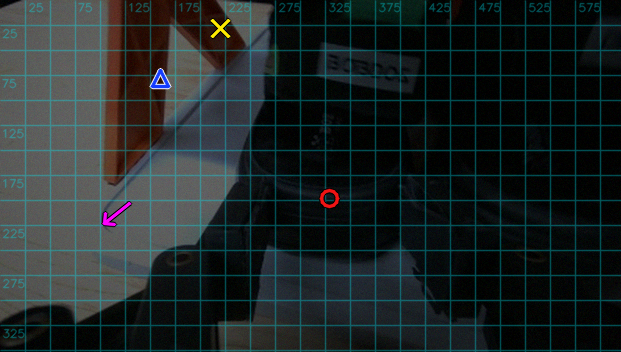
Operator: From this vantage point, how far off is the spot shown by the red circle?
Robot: Depth: 10.9 centimeters.
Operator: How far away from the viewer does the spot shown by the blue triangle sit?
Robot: Its depth is about 15.9 centimeters.
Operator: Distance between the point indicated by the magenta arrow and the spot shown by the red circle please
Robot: About 9.8 centimeters.
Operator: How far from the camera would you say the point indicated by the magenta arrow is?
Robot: Roughly 13.4 centimeters from the viewpoint.
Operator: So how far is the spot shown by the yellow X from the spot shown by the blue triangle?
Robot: ~6.4 centimeters
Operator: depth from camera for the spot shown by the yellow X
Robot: Looks like 20.2 centimeters.
